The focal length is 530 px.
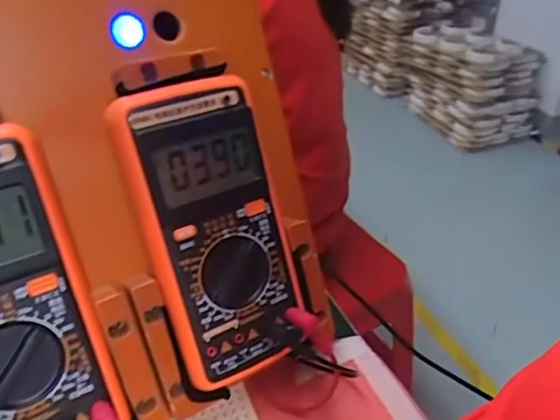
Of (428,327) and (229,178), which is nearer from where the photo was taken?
(229,178)

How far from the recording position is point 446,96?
2.160m

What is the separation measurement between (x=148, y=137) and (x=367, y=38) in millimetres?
2408

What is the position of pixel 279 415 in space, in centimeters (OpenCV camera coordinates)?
(0.0, 14.8, 38.2)

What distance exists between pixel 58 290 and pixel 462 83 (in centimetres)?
203.4

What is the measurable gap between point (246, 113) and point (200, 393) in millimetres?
174

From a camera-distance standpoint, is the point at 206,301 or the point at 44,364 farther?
the point at 206,301

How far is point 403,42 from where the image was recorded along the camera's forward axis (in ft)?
7.827

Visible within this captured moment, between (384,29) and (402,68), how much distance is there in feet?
0.799

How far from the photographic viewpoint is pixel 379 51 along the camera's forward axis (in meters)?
2.499

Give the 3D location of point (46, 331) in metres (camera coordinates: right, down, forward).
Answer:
(-0.121, 0.063, 0.280)

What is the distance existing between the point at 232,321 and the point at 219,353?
2.1 cm

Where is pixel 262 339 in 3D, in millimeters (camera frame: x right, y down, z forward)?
(-11, 83, 341)

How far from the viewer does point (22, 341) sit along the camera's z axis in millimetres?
275

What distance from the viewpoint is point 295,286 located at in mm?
350

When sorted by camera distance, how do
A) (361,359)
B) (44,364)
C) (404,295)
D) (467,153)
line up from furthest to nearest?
(467,153) → (404,295) → (361,359) → (44,364)

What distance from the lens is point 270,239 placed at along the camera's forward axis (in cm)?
33.9

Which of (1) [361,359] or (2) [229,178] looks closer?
(2) [229,178]

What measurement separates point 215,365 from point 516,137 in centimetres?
201.8

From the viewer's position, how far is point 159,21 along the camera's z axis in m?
0.335

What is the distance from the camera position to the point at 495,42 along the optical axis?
205.7 cm

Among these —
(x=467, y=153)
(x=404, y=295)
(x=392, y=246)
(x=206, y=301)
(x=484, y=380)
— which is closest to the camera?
(x=206, y=301)

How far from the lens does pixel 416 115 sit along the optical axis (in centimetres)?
223.1
